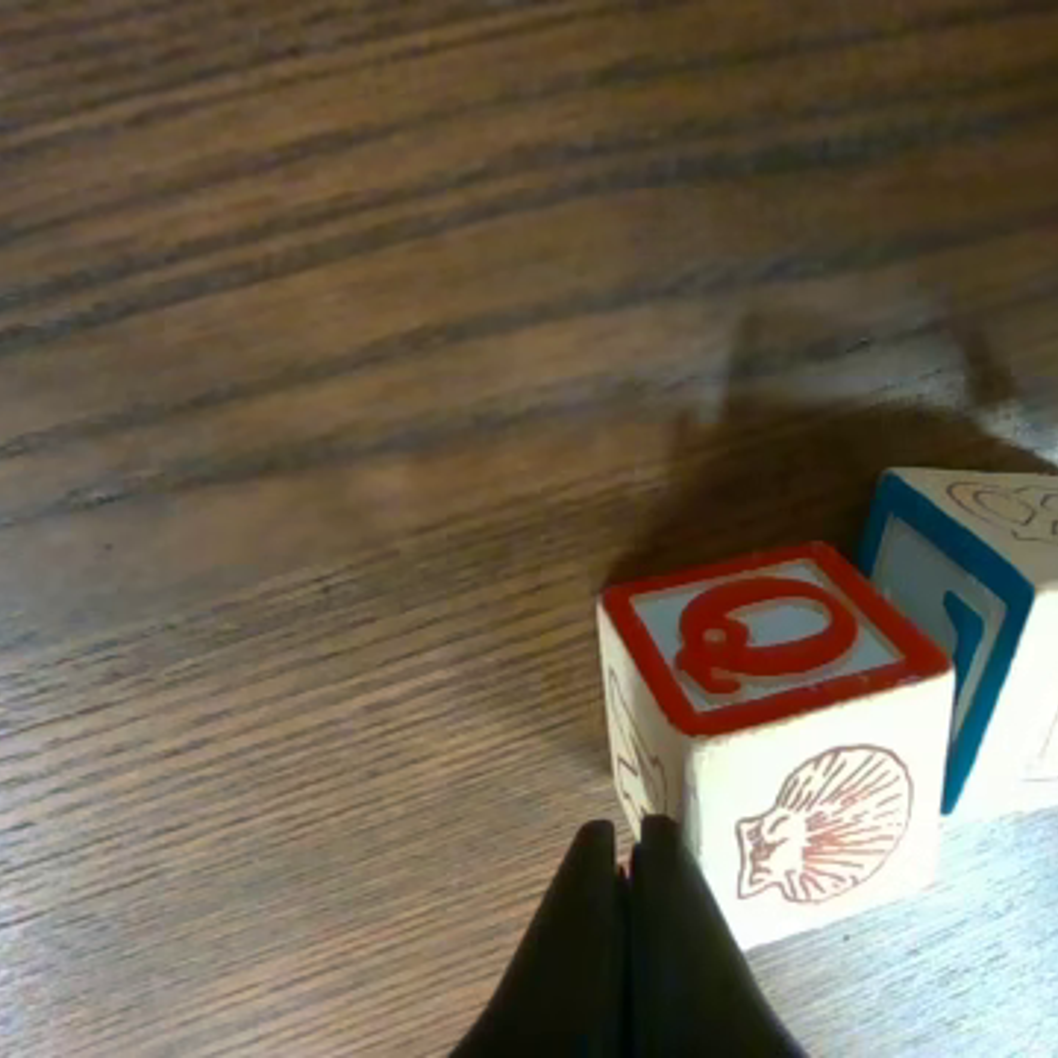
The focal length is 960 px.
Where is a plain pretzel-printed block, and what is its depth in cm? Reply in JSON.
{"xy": [774, 680], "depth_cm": 9.6}
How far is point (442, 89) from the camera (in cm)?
8.6
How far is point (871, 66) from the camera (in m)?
0.096
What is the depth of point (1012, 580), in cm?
9.8
